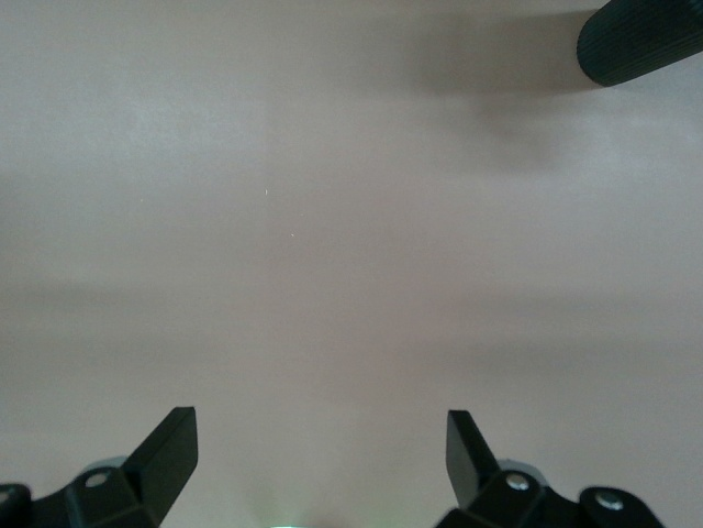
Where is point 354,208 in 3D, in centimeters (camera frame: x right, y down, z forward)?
(0.0, -7.8, 58.3)

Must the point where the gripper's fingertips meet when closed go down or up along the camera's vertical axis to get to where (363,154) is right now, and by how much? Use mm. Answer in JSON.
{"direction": "up", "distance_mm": 208}

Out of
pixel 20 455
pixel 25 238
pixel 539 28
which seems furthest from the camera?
pixel 20 455

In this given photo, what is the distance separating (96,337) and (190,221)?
0.749 feet

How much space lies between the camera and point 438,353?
619 millimetres

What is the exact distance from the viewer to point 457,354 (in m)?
0.619

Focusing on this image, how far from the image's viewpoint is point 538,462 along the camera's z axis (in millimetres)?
649

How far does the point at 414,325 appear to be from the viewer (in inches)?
24.10

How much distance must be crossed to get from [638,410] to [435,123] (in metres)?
0.521

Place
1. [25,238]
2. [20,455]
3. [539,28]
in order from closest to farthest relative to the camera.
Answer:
[539,28], [25,238], [20,455]

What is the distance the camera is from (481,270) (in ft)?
1.957

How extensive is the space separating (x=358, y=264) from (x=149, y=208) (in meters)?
0.299

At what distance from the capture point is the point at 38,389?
2.092ft

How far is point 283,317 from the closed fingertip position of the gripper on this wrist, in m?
0.458

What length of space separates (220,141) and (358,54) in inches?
8.45

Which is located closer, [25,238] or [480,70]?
[480,70]

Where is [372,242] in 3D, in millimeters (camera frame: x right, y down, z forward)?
(26, -32, 591)

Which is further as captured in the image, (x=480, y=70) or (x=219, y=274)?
(x=219, y=274)

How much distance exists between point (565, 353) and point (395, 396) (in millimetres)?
255

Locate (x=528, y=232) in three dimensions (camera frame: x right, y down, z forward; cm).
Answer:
(24.1, -4.6, 58.6)

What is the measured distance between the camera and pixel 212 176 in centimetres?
57.7

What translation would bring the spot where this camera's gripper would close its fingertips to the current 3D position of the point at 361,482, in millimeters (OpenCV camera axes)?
(23, 278, 496)

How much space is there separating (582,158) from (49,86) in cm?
71.6

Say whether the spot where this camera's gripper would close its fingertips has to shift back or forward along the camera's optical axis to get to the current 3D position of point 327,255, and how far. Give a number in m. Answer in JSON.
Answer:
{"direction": "forward", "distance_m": 0.432}

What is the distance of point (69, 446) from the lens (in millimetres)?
655

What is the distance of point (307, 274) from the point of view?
0.600 m

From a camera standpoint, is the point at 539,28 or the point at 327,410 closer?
the point at 539,28
